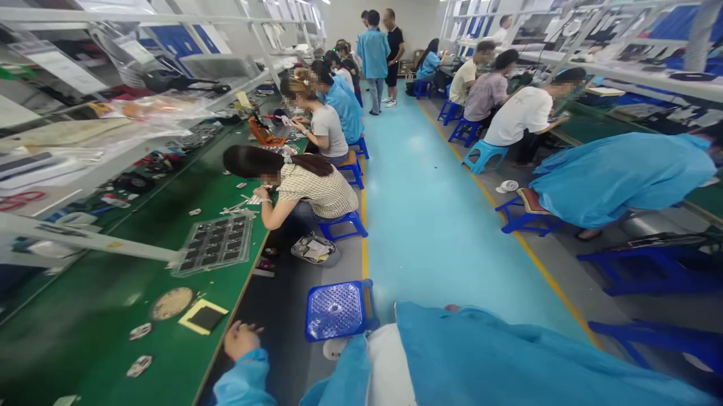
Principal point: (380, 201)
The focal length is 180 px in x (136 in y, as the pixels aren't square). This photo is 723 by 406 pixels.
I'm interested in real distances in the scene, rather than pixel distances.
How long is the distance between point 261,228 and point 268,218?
81mm

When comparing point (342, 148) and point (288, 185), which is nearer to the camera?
point (288, 185)

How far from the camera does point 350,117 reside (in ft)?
5.803

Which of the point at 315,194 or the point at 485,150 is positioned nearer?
the point at 315,194

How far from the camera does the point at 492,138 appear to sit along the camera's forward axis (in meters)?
1.877

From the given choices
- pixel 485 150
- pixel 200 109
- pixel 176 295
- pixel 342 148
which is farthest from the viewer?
pixel 485 150

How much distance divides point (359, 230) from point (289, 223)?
1.722ft

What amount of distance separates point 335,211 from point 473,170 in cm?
183.5

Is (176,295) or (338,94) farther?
(338,94)

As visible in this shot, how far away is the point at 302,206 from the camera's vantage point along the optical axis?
1.091 meters

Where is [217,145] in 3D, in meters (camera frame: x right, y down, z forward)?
(-1.354, -0.618, 1.463)

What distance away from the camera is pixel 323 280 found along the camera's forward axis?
134.9cm

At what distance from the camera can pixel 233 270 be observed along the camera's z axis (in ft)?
3.305

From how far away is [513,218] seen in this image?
1.594 m

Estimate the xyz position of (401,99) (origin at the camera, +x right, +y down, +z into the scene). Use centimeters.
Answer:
(48.6, -309.0, 401.4)

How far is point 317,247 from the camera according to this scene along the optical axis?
1.396 m

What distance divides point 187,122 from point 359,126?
1508 mm

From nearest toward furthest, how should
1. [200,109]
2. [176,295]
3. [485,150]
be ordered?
[176,295]
[200,109]
[485,150]

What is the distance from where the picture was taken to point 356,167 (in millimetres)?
1725

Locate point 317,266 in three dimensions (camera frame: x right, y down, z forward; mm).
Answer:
(-515, 714, 1444)

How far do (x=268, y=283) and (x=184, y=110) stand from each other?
144.4 centimetres

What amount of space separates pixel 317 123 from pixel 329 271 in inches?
57.50

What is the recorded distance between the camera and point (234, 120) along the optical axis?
1616 mm
